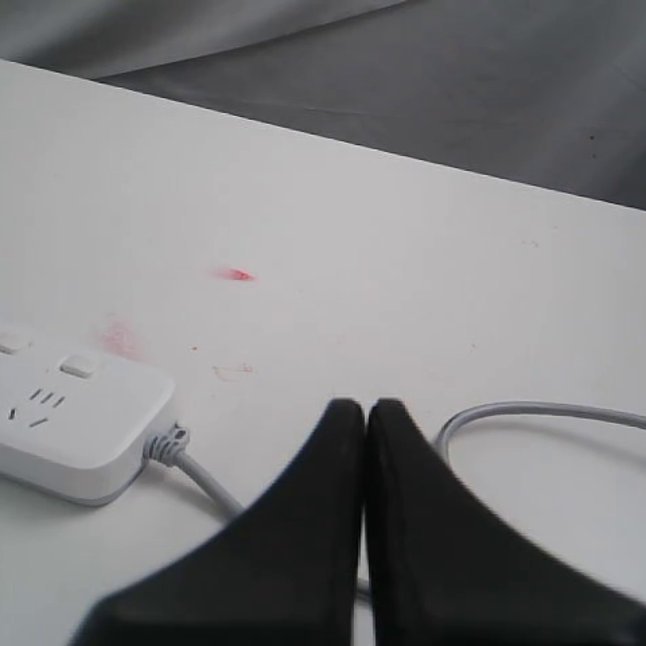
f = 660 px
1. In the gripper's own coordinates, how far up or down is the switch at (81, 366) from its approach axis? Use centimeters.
down: 7.6cm
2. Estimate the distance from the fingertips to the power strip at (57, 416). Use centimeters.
around 23.4cm
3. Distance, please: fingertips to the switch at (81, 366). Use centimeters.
around 25.2cm
